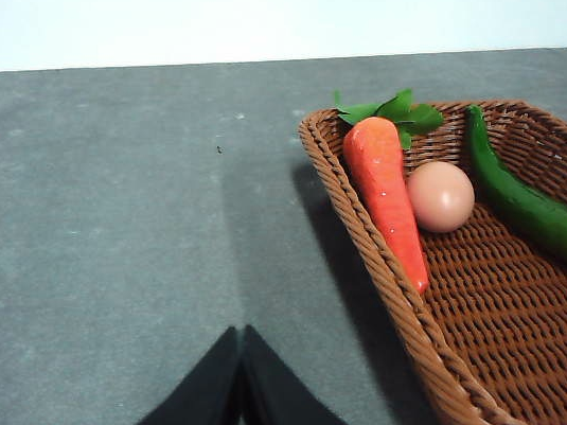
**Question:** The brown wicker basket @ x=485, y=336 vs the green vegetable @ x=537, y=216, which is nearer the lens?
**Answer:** The brown wicker basket

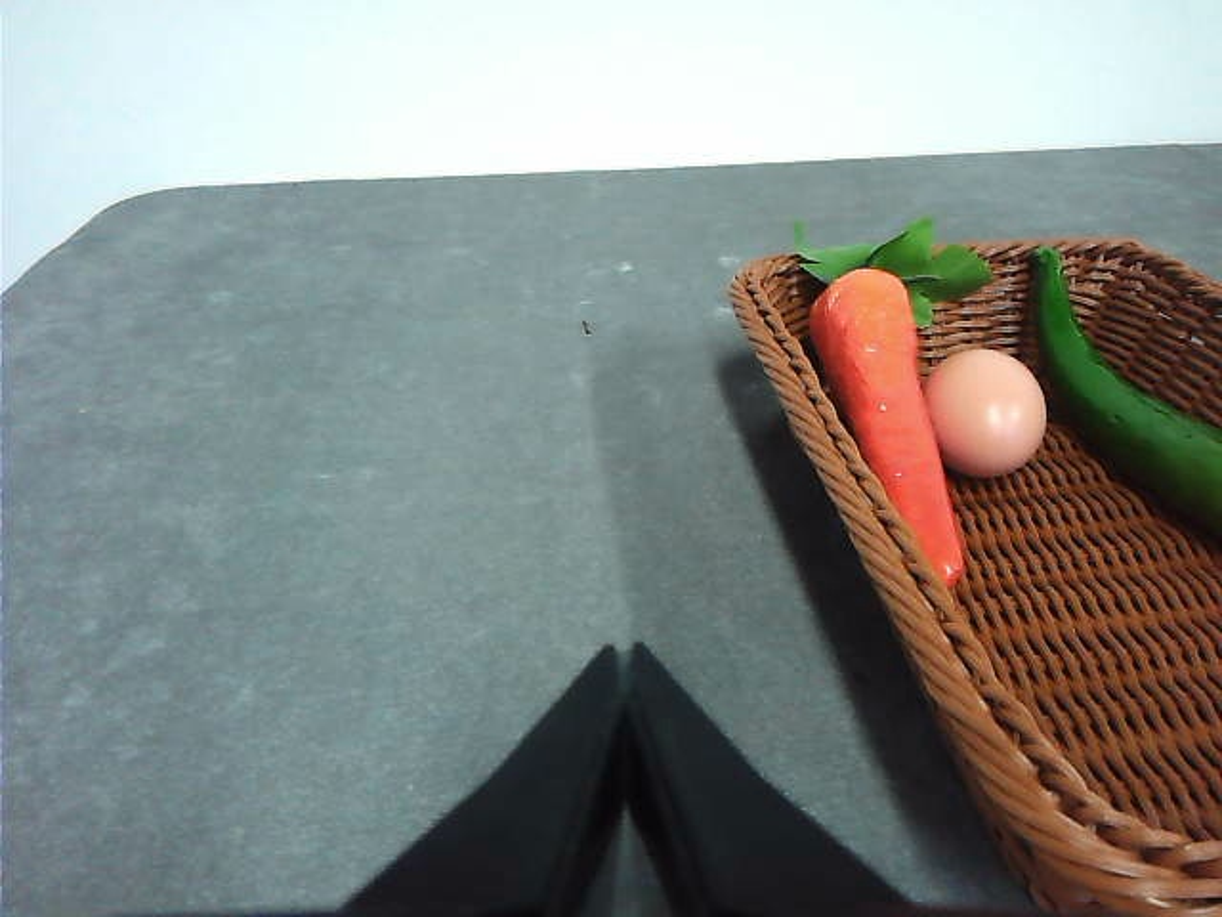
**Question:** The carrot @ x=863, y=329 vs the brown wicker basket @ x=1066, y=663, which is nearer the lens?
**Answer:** The brown wicker basket

